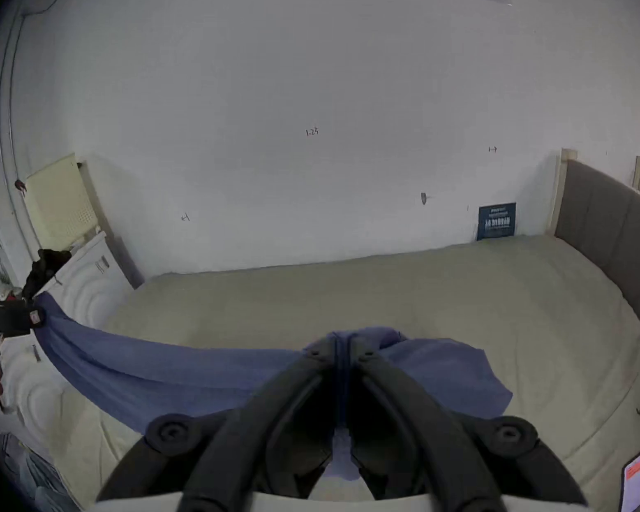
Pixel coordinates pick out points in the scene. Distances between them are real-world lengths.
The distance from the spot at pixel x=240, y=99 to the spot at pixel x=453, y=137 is 73.0 cm.
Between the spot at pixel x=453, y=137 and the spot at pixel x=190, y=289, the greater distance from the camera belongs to the spot at pixel x=190, y=289.
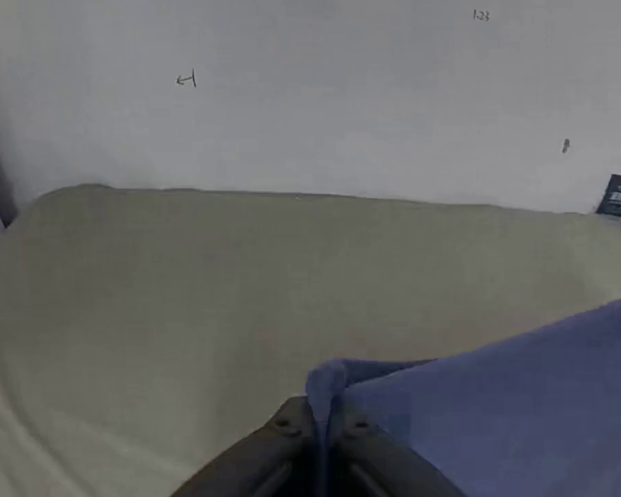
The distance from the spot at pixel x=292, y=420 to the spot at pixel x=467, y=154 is 93.5 cm.
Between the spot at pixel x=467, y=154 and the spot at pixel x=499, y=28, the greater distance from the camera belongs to the spot at pixel x=467, y=154.
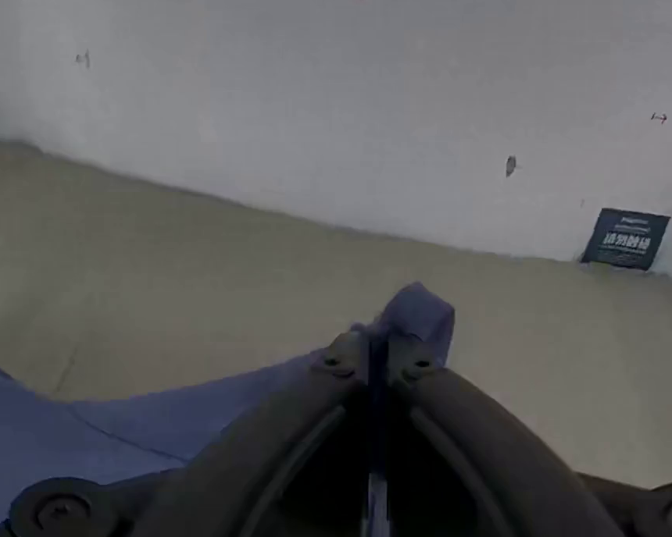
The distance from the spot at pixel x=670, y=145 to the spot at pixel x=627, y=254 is 26.8 cm.
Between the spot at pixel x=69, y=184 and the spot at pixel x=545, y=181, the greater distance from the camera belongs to the spot at pixel x=69, y=184.
